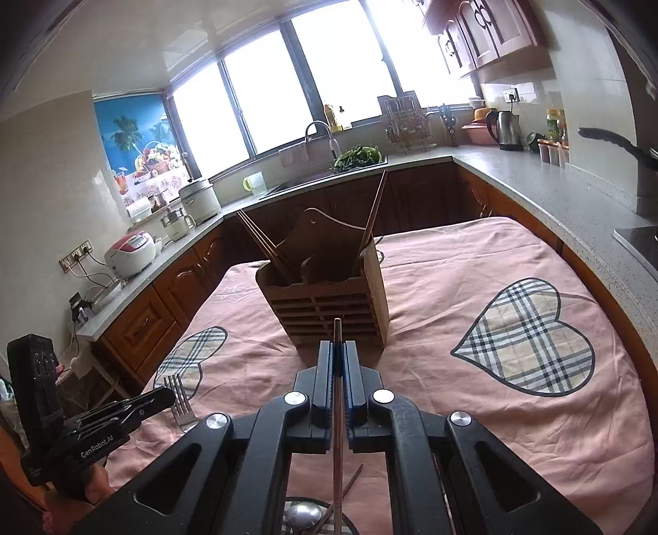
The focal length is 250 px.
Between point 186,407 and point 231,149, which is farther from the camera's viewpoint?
point 231,149

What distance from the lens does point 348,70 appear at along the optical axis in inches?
56.81

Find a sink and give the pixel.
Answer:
[329,173]

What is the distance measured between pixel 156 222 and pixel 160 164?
762 mm

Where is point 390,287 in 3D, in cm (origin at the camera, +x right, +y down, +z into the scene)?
(9.6, 1.0, 43.2)

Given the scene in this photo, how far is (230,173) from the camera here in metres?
1.90

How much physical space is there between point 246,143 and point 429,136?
1.51m

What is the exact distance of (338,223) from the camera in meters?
0.31

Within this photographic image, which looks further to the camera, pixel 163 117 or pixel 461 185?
pixel 163 117

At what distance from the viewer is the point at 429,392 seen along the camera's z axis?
25.0 cm

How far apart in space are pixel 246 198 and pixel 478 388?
1.90 metres

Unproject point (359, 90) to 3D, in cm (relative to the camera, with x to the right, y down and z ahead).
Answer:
(19.1, -146.5, 152.8)

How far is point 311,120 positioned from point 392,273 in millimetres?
1820

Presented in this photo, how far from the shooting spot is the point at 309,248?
0.34m

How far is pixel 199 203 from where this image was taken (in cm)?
152.1

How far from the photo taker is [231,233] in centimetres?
156.9

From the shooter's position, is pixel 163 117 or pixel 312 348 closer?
pixel 312 348

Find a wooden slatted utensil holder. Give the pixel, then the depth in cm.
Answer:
(329,305), 30.9 cm

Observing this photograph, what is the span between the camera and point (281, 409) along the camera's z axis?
0.07 m

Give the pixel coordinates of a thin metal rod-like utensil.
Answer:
[337, 412]

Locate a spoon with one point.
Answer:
(304, 515)
